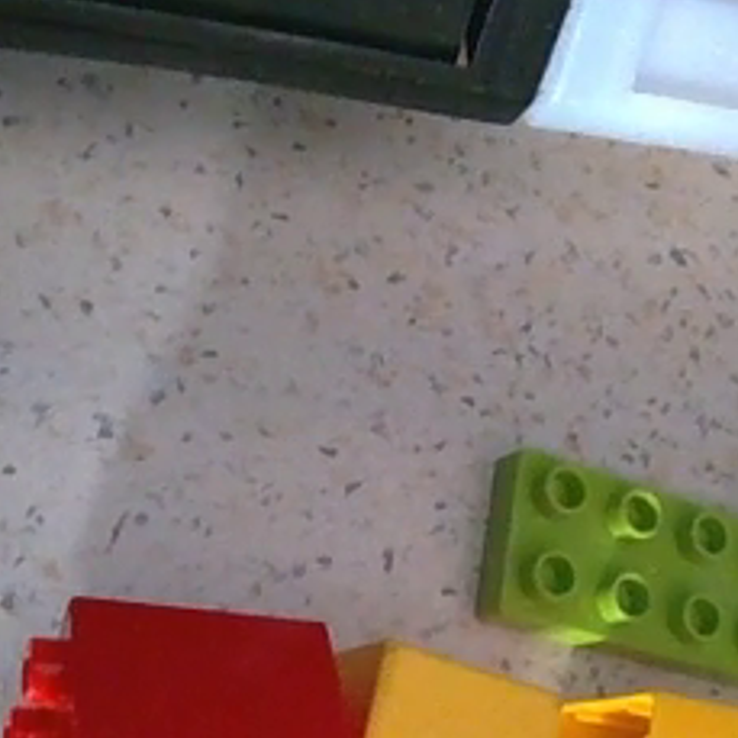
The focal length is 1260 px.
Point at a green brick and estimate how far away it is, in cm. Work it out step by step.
Pixel: (617, 562)
Endpoints: (617, 650), (661, 495)
Span in pixels = √((661 - 617)² + (650 - 495)²) = 161 px
True span ≈ 3.0 cm
Distance = focal length × true span / span in pixels = 1260 × 3.0 / 161 = 23.5 cm
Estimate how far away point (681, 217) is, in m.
0.267
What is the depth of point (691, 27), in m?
0.219
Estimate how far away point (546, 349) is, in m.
0.246
